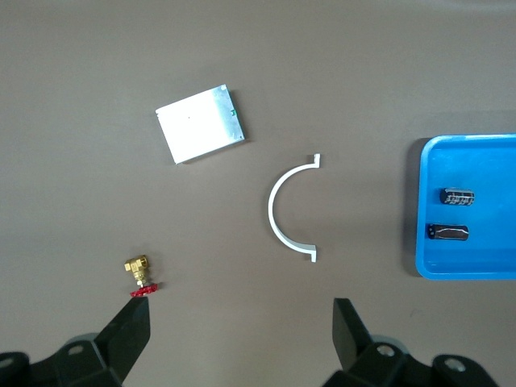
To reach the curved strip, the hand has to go right.
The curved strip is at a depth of 0.579 m.
